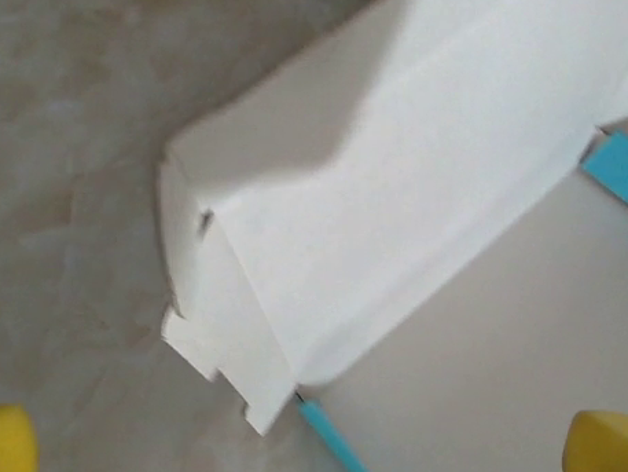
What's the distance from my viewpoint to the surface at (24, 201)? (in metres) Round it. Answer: Measured from the camera, the surface at (24, 201) is 0.28m away.
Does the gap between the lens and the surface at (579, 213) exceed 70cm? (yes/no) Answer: No
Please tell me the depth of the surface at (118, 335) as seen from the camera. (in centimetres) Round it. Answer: From the lens, the surface at (118, 335) is about 26cm away.
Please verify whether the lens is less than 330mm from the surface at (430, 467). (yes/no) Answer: Yes
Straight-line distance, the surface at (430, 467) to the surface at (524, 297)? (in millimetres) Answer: As the crow flies, the surface at (430, 467) to the surface at (524, 297) is 95mm.
